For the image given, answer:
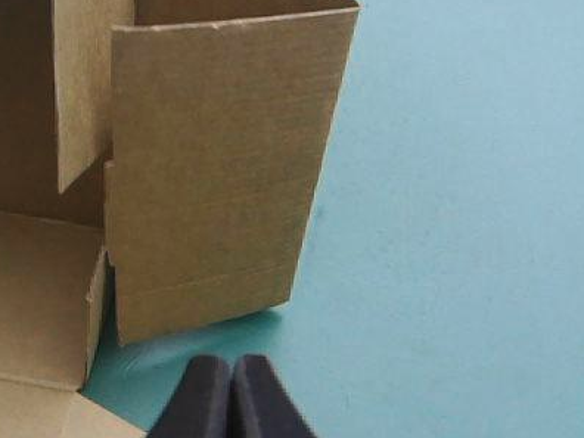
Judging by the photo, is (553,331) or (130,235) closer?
(130,235)

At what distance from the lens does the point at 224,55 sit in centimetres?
28.2

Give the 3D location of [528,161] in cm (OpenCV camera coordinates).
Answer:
(15.9, -3.9, 51.4)

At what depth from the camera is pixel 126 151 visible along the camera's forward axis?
29.2 centimetres

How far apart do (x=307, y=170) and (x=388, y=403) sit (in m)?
0.135

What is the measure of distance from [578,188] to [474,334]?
146 millimetres

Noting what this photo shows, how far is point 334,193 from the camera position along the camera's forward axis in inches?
18.51

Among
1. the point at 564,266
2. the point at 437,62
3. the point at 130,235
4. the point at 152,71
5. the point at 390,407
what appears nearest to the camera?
the point at 152,71

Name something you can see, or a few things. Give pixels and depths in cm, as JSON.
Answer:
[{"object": "side wall", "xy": [207, 148], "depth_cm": 31.1}]

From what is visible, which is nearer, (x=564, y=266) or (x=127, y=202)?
(x=127, y=202)

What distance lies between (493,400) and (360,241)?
0.116 metres

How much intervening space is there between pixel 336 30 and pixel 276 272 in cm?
14.2

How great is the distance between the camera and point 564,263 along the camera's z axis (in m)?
0.468

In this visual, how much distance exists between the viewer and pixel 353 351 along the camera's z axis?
0.407 m

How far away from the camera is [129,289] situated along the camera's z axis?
35.0 cm

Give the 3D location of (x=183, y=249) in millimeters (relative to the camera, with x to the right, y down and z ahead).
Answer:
(-52, 15, 348)

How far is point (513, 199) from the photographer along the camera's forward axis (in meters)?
0.491

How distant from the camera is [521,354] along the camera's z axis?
42.3 centimetres
